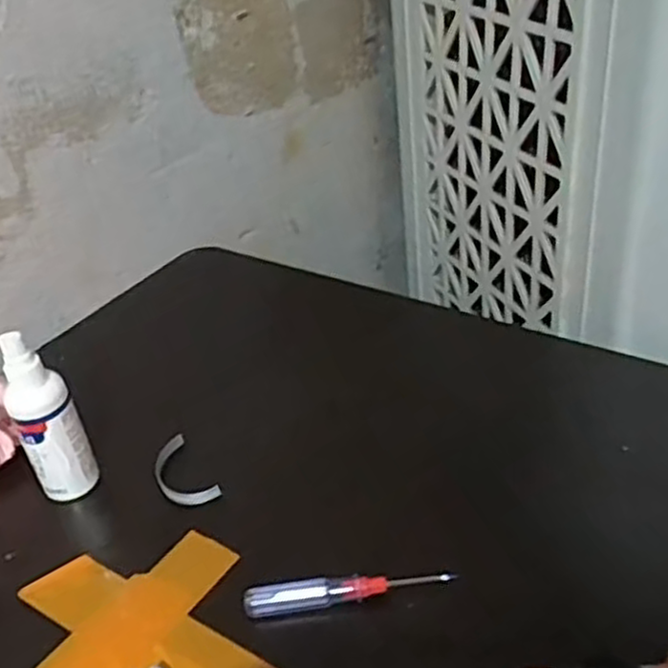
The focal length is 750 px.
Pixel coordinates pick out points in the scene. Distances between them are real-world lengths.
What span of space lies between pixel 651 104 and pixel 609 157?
2.79 inches

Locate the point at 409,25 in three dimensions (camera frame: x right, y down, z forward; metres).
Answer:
(0.088, -0.358, 0.874)

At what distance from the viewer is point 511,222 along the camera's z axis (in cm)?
81.3

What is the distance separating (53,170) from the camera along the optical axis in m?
0.663

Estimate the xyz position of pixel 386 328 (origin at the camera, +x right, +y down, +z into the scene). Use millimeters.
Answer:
(49, -5, 700)

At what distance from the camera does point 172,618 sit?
44.0 centimetres

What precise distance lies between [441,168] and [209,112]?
28.7cm

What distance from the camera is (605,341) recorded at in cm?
77.7

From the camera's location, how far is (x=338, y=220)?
108.7cm

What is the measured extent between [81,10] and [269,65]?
0.861 ft

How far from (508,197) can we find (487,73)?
12.8cm

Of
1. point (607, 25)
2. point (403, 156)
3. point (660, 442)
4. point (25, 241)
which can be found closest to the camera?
point (660, 442)

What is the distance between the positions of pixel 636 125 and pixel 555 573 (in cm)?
36.5

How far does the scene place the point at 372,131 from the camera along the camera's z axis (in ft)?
3.523

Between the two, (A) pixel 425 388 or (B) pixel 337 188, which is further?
(B) pixel 337 188

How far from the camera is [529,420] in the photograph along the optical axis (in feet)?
1.930

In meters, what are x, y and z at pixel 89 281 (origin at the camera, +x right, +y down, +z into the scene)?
(-0.237, -0.051, 0.730)

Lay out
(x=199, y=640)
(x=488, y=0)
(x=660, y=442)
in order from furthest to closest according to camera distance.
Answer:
1. (x=488, y=0)
2. (x=660, y=442)
3. (x=199, y=640)

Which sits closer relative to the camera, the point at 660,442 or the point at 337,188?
the point at 660,442

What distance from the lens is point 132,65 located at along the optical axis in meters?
0.703

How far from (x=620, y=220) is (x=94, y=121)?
1.594 ft

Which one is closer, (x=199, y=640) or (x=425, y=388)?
(x=199, y=640)

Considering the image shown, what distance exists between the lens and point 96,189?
0.711m
